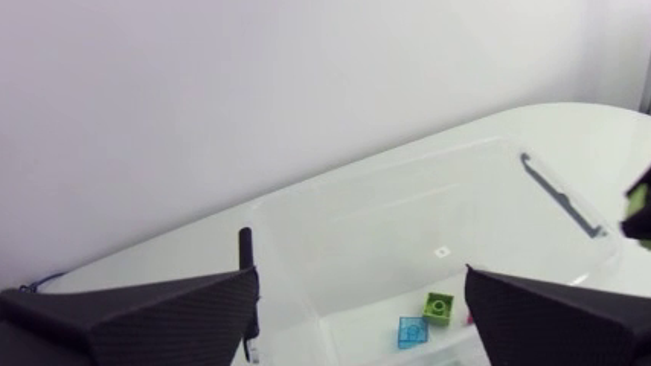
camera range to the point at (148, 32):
0.420 metres
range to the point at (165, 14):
0.416 metres
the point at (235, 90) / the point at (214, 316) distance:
0.487 metres
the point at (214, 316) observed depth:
0.078 metres
